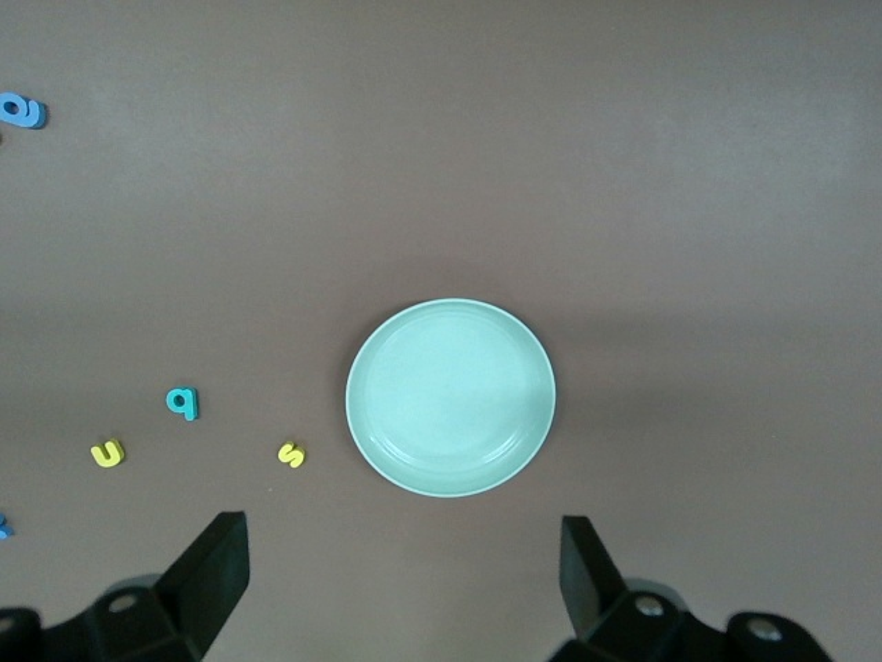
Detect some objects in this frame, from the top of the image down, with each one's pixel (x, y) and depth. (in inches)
turquoise plate: [447, 397]; 20.7 in
small blue letter: [179, 400]; 20.0 in

